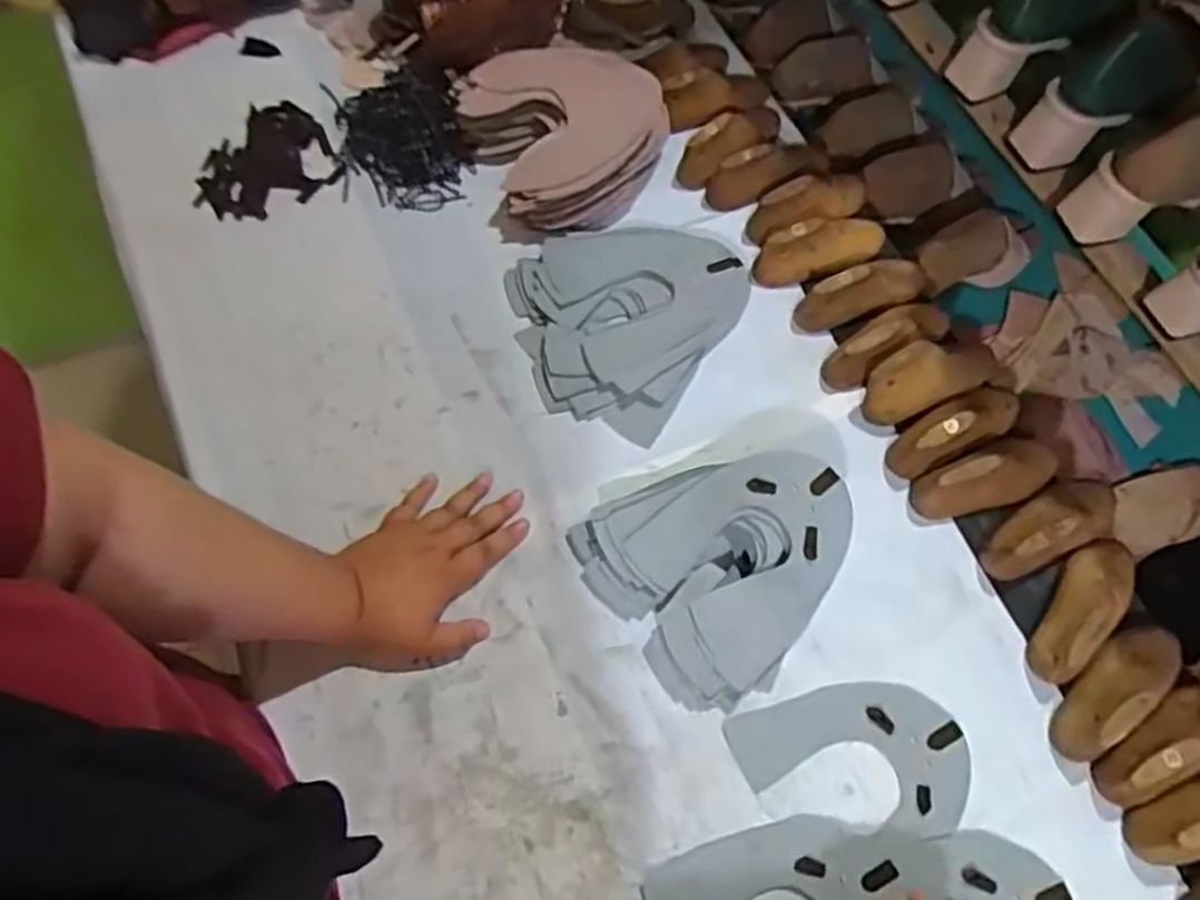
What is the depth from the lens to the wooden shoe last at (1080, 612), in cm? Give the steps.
Opposite edges: (1117, 542), (1051, 684)
Real span across the line of sight ~ 12.4 cm
Apparent span = sqrt((1117 - 1051)**2 + (684 - 542)**2) = 157 px
Focal length ~ 810 px
Distance from the camera = focal length * real span / apparent span = 810 * 12.4 / 157 = 64.0 cm
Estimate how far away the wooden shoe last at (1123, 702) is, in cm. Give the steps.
Opposite edges: (1166, 630), (1064, 757)
Real span across the line of sight ~ 12.5 cm
Apparent span = sqrt((1166 - 1064)**2 + (757 - 630)**2) = 163 px
Distance from the camera = focal length * real span / apparent span = 810 * 12.5 / 163 = 62.1 cm
